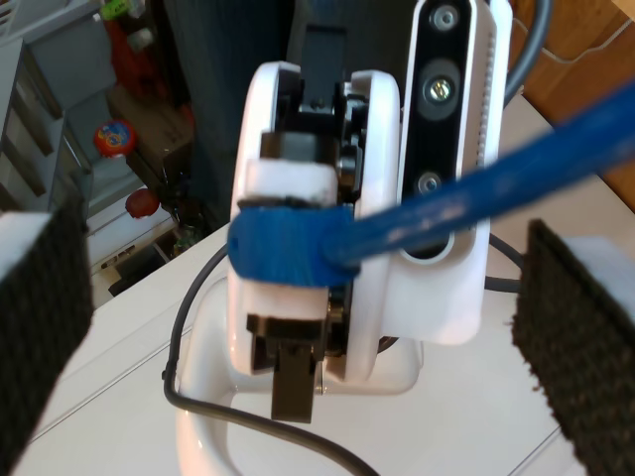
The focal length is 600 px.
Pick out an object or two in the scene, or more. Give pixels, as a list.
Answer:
- cord (476,198)

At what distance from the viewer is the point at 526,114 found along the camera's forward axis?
1885 millimetres
